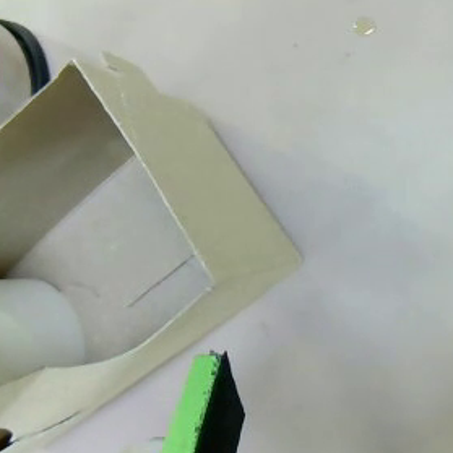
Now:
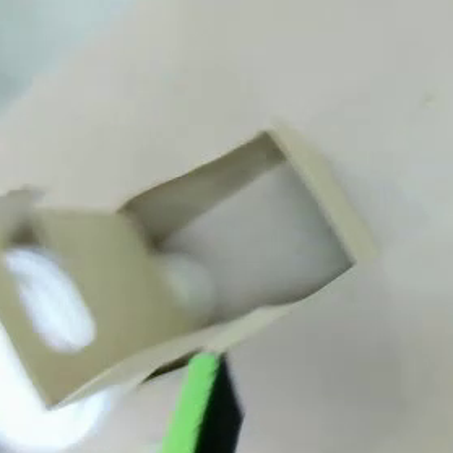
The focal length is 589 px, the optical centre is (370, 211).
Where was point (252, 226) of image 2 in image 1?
[125, 234]
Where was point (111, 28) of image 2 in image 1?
out of view
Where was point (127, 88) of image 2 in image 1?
out of view
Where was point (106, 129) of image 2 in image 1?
out of view
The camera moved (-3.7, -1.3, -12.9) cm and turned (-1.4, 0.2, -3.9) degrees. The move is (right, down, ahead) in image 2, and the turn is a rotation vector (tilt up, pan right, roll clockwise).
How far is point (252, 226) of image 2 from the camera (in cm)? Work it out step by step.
Match in image 1: (125, 234)
Lens distortion: too large to triangulate
Depth ≈ 38.8 cm
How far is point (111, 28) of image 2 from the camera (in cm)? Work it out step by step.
Match in image 1: out of view, so can't triangulate
Depth ≈ 40.6 cm
